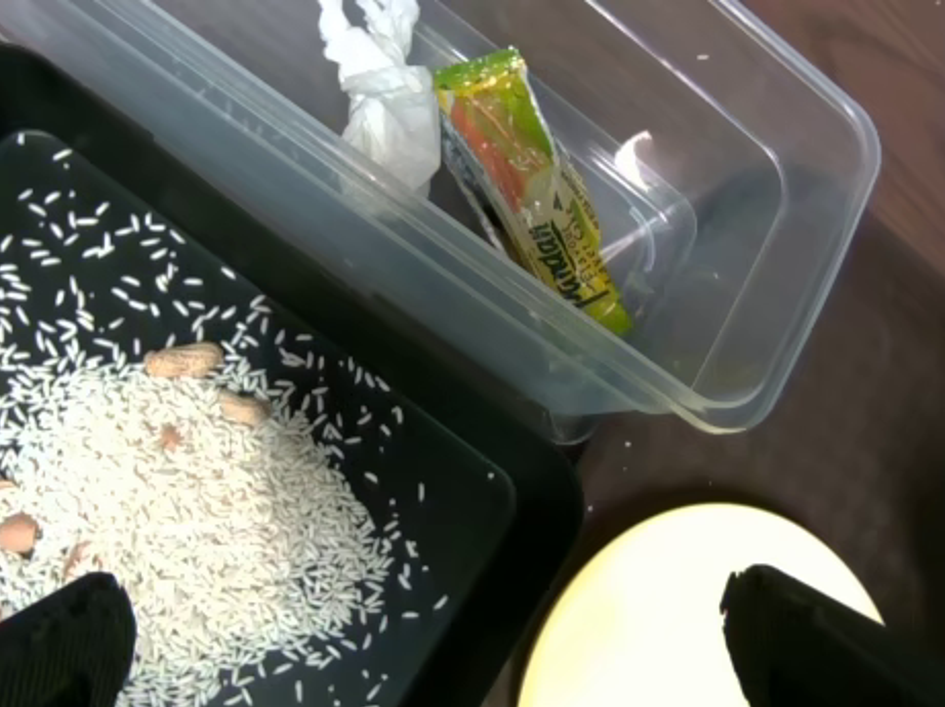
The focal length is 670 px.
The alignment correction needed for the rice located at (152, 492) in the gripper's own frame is 97 mm left and 73 mm down.
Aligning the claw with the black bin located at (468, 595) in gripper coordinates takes 19 mm right and 125 mm down.
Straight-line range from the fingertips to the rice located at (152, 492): 174 mm.
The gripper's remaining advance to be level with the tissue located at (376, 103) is 202 mm.
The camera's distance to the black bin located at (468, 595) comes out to 266 mm.
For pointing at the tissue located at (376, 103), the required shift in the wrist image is up.
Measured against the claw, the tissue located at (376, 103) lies left.
